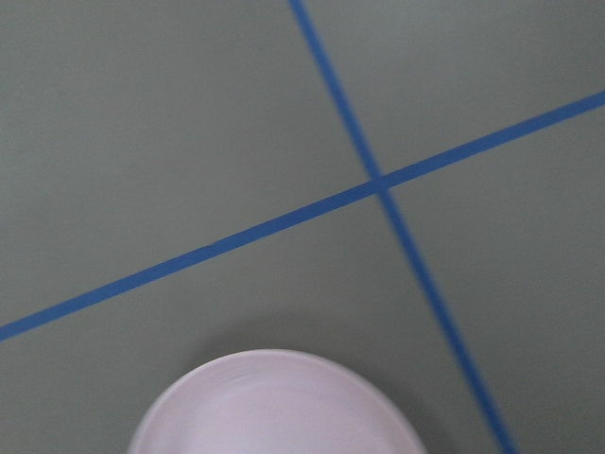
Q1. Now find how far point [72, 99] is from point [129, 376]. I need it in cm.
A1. I'd say 22 cm.

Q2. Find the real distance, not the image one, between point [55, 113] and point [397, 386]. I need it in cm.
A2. About 33 cm apart.

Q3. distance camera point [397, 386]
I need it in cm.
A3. It's about 30 cm away.

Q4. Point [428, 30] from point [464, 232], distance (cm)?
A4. approx 15 cm

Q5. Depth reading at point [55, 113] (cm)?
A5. I'd say 34 cm.

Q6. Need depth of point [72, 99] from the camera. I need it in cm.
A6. That's 34 cm.

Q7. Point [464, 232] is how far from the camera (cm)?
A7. Depth: 31 cm.

